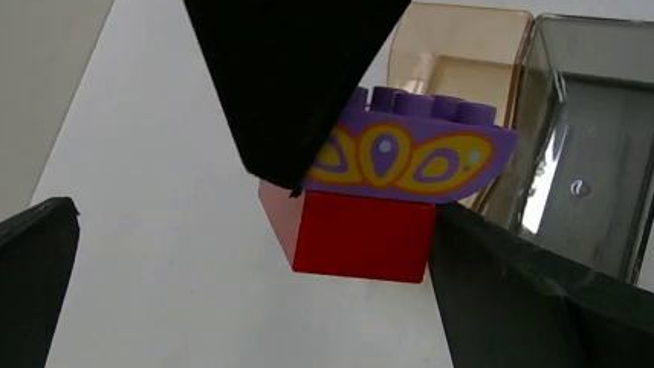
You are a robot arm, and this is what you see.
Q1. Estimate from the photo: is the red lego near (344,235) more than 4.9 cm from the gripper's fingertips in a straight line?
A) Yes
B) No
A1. B

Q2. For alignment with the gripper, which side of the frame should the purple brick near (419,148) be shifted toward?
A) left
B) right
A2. A

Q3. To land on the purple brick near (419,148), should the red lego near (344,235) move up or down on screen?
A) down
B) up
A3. B

